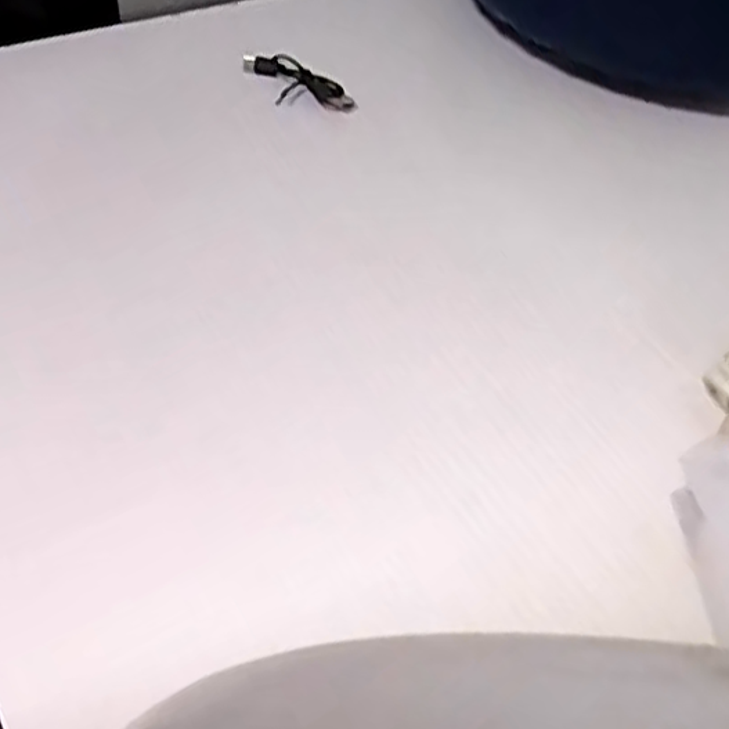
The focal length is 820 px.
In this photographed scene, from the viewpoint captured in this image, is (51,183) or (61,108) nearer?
(61,108)

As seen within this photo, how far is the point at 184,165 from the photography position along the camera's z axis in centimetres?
68.7

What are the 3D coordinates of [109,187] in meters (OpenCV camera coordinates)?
(-0.213, -0.148, 0.681)

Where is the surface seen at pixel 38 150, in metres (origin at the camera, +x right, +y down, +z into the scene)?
(-0.238, -0.156, 0.592)

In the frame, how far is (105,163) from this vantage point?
0.643 metres

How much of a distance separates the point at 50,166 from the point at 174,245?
0.186m

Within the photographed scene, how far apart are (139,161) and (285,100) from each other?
0.241 metres

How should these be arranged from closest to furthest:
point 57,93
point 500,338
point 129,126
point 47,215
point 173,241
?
point 57,93, point 129,126, point 47,215, point 173,241, point 500,338

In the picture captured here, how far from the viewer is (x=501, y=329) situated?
90.9 cm

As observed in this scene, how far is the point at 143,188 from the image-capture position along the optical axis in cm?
69.7

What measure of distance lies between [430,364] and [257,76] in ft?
1.723

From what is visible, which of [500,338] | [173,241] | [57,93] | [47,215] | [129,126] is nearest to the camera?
[57,93]

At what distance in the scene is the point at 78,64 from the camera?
1.675ft

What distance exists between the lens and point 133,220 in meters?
0.742

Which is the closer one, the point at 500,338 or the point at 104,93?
the point at 104,93

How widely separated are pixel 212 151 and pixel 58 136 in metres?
0.140

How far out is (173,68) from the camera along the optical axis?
0.572 metres

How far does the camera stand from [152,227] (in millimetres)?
761

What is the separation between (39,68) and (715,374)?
41.9 centimetres

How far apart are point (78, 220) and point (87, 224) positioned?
0.048 ft

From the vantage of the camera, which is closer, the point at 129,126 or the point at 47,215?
the point at 129,126

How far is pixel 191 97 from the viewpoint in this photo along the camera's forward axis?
2.030 ft

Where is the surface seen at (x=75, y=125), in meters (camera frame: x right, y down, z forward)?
(-0.204, -0.169, 0.574)
